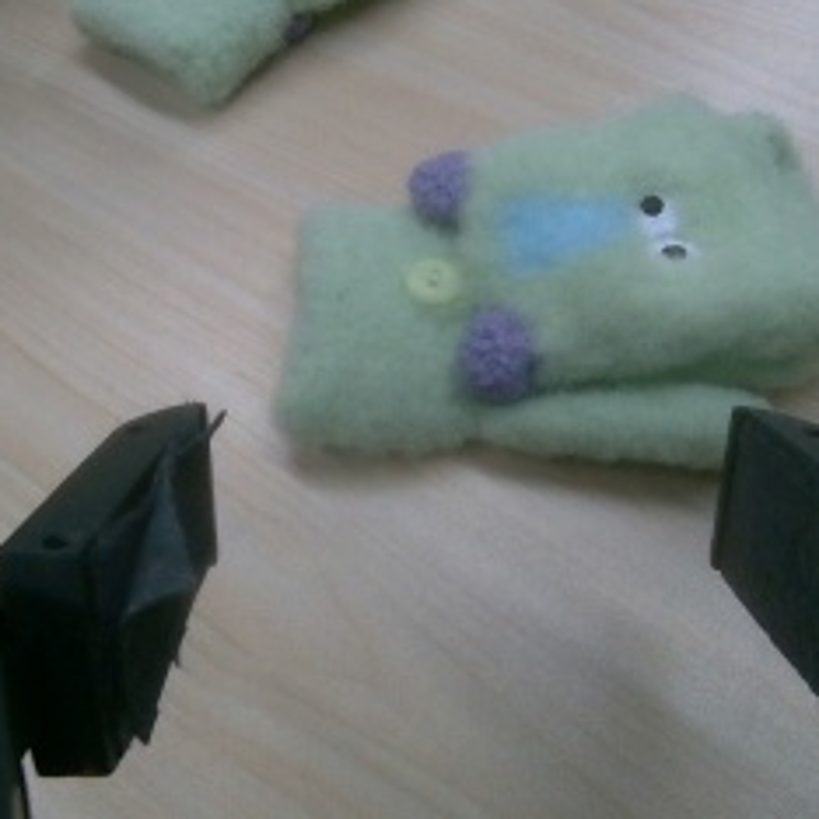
Would taping a card over the right half of the image leave the toy mostly uncovered?
no
To start with the leftmost of the two items in the image, which should the arm pick up, the pale-green button at [435, 278] or the toy?
the pale-green button
